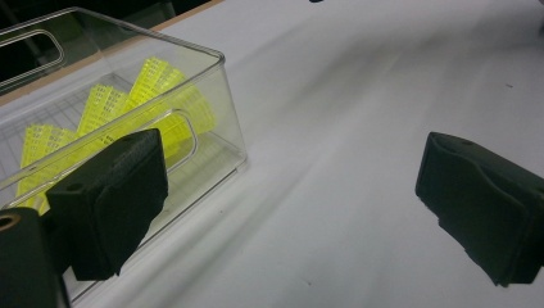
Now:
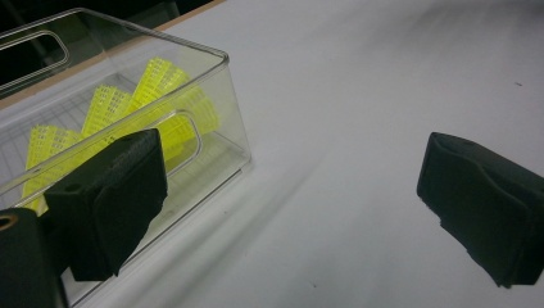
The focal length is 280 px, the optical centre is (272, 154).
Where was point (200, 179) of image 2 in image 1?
[196, 178]
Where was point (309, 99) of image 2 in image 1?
[305, 99]
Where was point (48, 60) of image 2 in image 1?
[41, 60]
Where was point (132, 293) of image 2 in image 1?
[128, 292]
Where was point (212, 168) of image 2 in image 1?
[208, 168]
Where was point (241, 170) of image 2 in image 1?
[237, 169]
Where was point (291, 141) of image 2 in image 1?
[287, 141]
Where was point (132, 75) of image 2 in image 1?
[128, 74]
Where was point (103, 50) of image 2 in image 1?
[98, 50]
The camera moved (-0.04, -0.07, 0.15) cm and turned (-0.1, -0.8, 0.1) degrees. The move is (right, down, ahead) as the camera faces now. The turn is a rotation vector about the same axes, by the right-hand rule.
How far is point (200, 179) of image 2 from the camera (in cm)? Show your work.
Match in image 1: (196, 178)
Lens distortion: small
With the camera's turn undone = (196, 178) rotated by (0.1, 0.8, -0.1) degrees = (200, 178)
Parallax in y = 178 - 179 = -1 px, too small to triangulate
Depth by eye ≈ 17.6 cm
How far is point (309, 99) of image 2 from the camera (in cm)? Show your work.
Match in image 1: (305, 99)
Lens distortion: small
With the camera's turn undone = (305, 99) rotated by (0.1, 0.8, -0.1) degrees = (309, 98)
Parallax in y = 98 - 99 = -1 px, too small to triangulate
Depth by eye ≈ 24.6 cm
